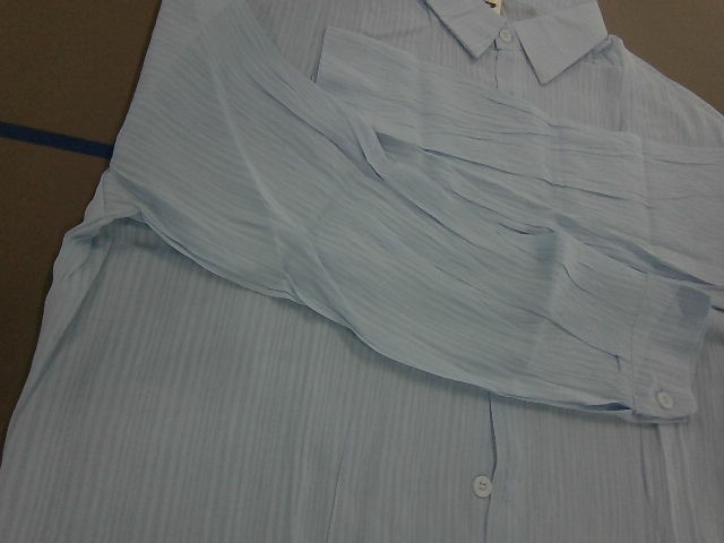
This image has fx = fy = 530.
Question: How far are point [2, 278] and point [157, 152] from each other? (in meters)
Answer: 0.11m.

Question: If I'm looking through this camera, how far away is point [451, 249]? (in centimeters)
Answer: 37cm.

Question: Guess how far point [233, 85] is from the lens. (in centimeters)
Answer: 36cm.

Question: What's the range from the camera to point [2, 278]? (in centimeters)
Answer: 28cm.

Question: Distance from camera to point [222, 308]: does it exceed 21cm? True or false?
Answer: True.

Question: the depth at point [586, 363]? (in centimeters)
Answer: 37cm.

